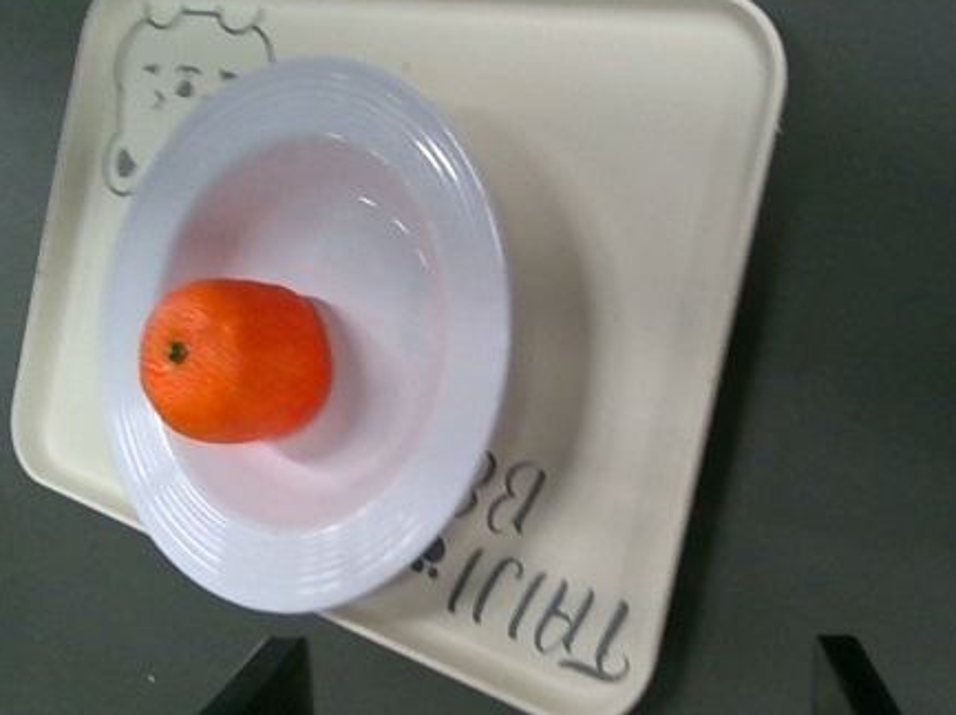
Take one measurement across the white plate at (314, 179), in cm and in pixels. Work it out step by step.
Physical span ≈ 22.1 cm
Opposite edges: (305, 60), (305, 610)
Apparent span = 610 - 60 = 550 px
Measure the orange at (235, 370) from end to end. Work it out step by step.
Physical span ≈ 6.6 cm
Opposite edges: (235, 279), (235, 442)
Apparent span = 442 - 279 = 163 px
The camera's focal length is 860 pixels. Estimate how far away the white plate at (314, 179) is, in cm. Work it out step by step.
Depth = focal length · physical span / apparent span = 860 · 22.1 / 550 = 34.6 cm
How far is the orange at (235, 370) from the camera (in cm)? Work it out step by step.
Depth = focal length · physical span / apparent span = 860 · 6.6 / 163 = 34.8 cm
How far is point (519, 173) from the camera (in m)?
0.341
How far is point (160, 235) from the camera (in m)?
0.387
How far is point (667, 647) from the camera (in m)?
0.307
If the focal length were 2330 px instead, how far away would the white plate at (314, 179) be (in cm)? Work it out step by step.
Depth = focal length · physical span / apparent span = 2330 · 22.1 / 550 = 93.6 cm
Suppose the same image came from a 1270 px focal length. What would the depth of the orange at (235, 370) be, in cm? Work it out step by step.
Depth = focal length · physical span / apparent span = 1270 · 6.6 / 163 = 51.4 cm
